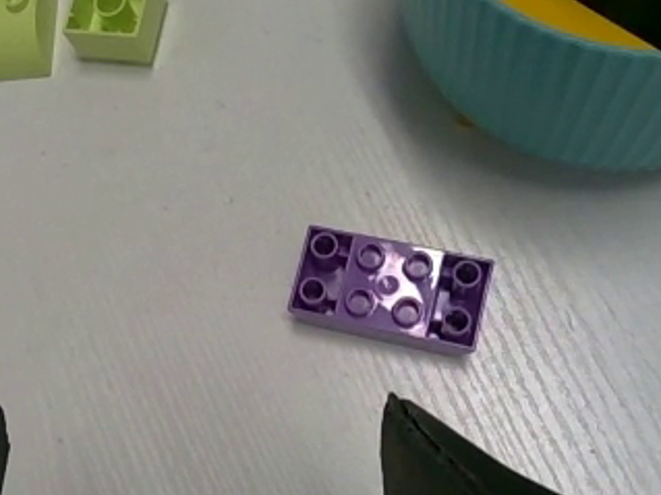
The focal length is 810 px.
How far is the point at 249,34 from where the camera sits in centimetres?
33.3

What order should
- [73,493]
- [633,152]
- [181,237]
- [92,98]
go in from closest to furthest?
[633,152] → [73,493] → [181,237] → [92,98]

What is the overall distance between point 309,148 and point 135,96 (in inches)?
2.99

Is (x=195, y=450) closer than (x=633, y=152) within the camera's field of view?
No

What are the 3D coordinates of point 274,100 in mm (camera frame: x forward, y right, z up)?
(323, -23, 57)

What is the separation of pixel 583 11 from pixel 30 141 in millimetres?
211

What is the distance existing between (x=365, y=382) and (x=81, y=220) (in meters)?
0.128

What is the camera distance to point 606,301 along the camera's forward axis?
11.32 inches

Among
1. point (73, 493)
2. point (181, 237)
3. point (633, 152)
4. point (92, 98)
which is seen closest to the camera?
point (633, 152)

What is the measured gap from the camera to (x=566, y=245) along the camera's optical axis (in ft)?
0.968

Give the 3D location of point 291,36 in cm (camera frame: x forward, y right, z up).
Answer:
(33.1, -1.7, 8.3)

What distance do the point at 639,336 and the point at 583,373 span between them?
2.2 cm

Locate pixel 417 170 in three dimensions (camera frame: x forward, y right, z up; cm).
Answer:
(30.8, 3.1, 2.7)

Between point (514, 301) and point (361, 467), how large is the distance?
7.8cm

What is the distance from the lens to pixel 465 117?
0.313 m

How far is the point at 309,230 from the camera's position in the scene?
285mm

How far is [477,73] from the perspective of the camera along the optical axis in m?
0.254

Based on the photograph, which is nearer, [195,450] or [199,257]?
[195,450]

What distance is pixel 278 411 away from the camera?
0.285 meters

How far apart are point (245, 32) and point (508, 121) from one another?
0.121 metres

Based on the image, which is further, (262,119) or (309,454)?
(262,119)

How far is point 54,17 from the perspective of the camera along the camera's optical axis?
0.341 metres

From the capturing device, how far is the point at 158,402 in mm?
289
